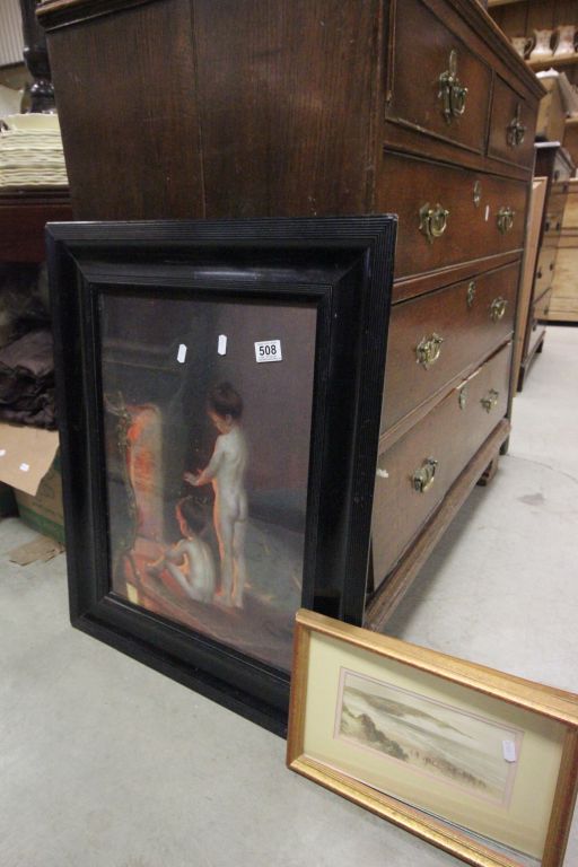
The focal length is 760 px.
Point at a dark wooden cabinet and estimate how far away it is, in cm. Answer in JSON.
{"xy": [548, 245], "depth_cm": 308.3}
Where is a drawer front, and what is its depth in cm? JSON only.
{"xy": [436, 445], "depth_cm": 144.4}
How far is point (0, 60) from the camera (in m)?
2.758
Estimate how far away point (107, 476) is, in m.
1.302
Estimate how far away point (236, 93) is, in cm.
106.2
